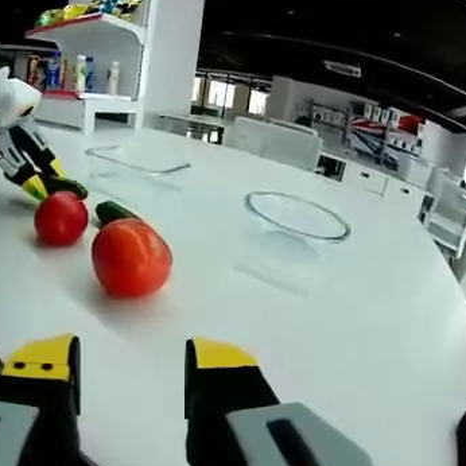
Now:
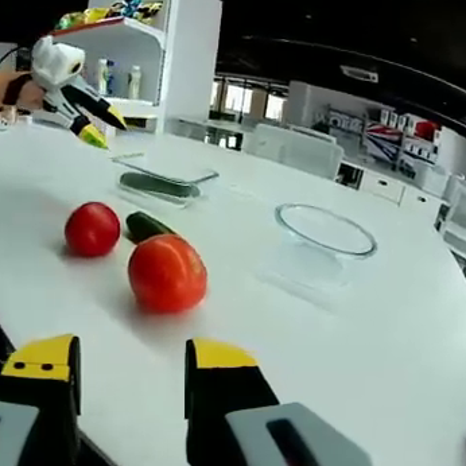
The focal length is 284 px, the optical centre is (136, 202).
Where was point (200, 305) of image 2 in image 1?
[163, 288]
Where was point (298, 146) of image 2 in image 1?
[278, 139]
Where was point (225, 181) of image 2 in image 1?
[197, 171]
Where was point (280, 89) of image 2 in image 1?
[263, 84]
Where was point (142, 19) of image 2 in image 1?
[120, 15]
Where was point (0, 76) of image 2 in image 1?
moved
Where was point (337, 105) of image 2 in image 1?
[320, 100]
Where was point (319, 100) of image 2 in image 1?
[302, 95]
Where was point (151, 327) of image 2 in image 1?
[116, 313]
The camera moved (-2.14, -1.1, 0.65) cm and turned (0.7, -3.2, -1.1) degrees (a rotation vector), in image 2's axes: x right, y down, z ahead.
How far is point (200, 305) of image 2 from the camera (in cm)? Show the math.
In image 1: (163, 288)
Lens distortion: too large to triangulate
Depth ~ 28.5 cm
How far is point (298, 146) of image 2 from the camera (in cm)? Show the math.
In image 1: (278, 139)
Lens distortion: too large to triangulate
Depth ~ 115.0 cm
